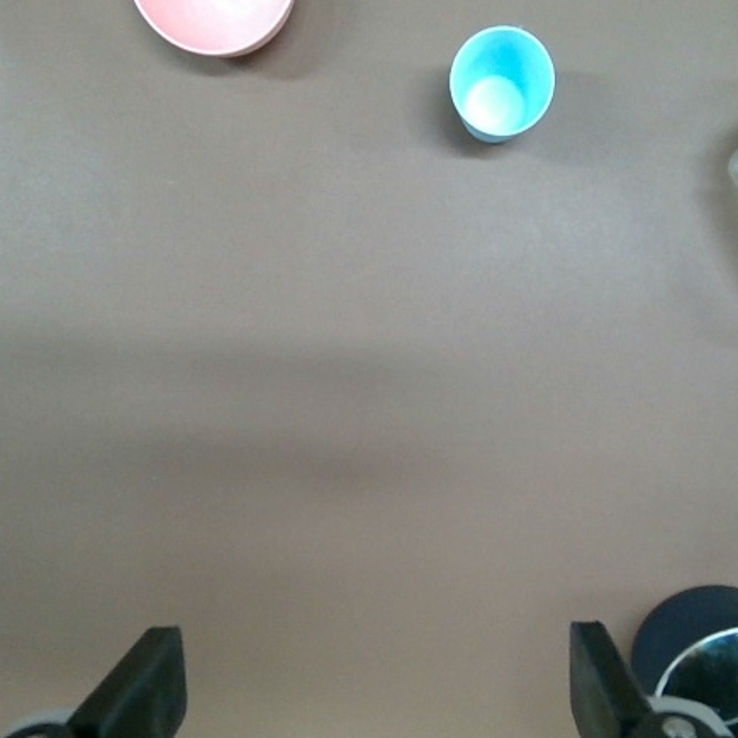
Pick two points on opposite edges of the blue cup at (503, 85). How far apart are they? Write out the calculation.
Real size ~ 8.3 cm
Endpoints: (478, 34), (526, 130)
Size in the image = sqrt((526 - 478)**2 + (130 - 34)**2) = 107 px
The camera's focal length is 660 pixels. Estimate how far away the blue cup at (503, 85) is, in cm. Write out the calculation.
Depth = focal length * real size / size in the image = 660 * 8.3 / 107 = 51.2 cm
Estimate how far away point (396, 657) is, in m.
0.66
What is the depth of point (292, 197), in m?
0.58
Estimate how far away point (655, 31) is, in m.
0.54
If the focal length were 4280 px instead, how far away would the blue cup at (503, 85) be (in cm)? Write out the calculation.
Depth = focal length * real size / size in the image = 4280 * 8.3 / 107 = 332.0 cm
